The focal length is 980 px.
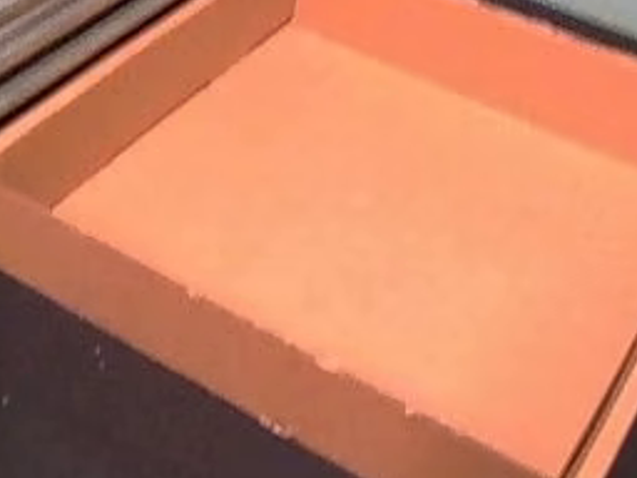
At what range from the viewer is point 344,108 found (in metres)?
0.403

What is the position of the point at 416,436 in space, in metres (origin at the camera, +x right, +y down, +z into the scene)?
(0.024, 0.050, 0.248)

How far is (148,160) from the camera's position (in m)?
0.361

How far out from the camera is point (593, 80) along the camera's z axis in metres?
0.390

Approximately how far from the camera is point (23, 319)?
29.8 cm

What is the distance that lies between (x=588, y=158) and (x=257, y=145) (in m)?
0.130

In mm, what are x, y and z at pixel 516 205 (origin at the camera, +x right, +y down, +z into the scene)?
(72, -12, 369)

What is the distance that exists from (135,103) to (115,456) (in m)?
0.144

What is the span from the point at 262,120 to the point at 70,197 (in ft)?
0.283

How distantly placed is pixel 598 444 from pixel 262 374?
8.8 centimetres

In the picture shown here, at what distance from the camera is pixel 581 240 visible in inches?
14.12

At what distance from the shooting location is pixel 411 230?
13.80 inches

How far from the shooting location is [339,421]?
10.28 inches

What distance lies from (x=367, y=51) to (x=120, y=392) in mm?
213

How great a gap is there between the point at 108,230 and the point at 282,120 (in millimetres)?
93

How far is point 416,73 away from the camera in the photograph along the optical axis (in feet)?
1.400

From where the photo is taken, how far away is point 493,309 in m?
0.327

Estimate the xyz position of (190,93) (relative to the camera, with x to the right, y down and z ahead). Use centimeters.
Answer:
(-5.1, -5.7, 38.9)
